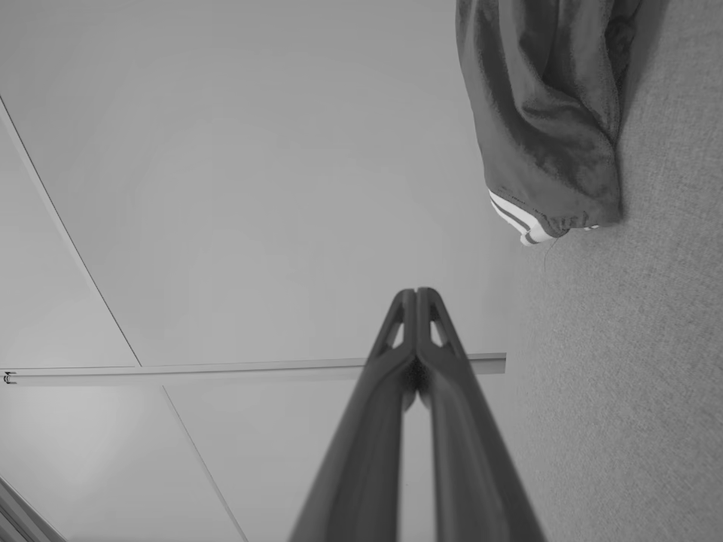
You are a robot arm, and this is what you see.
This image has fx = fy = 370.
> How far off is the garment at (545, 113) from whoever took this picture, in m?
0.190 meters
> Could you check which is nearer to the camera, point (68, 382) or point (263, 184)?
point (263, 184)
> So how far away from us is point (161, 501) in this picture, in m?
0.881 meters
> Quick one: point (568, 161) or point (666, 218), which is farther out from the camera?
point (568, 161)
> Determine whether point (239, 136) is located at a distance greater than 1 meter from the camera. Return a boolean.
false
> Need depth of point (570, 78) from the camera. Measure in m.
0.179 meters
